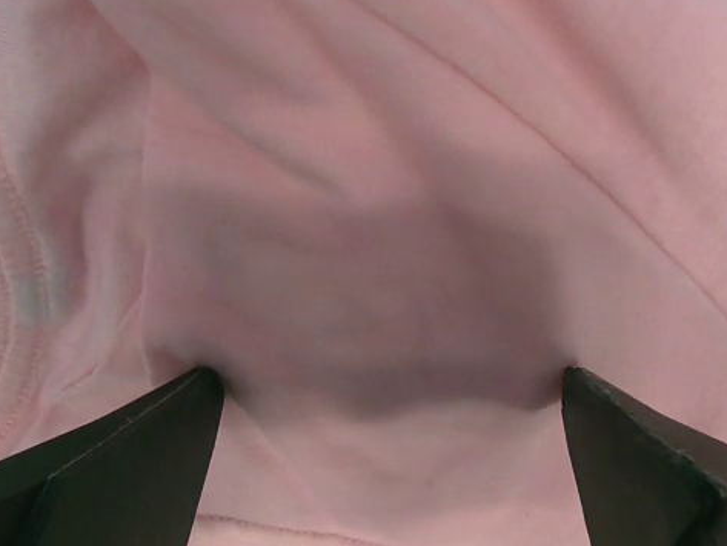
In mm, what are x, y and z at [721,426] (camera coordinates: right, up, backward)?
(98, -42, -153)

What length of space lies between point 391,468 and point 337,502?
1.7cm

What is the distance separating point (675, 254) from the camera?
0.437 feet

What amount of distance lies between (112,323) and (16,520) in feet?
0.23

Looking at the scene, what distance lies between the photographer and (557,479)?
0.520 feet

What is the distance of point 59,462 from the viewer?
0.298 ft

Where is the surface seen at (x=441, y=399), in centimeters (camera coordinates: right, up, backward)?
(2.0, -3.2, -15.0)

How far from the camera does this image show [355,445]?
153mm

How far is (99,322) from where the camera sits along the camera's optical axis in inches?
5.65

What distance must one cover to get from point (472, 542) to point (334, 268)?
89 millimetres

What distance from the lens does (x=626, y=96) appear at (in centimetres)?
12.0

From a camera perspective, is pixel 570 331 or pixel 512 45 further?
pixel 570 331

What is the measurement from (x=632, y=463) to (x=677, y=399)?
6.5cm

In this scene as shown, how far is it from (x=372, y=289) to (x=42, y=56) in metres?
0.08

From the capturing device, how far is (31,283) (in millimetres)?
140

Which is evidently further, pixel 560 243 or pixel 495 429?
pixel 495 429

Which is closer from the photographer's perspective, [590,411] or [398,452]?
[590,411]

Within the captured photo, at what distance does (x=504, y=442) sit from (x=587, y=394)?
0.130 feet

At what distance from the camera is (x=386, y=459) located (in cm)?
15.4

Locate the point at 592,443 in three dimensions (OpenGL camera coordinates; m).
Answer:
(0.047, -0.035, -0.117)

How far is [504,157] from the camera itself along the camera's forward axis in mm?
122
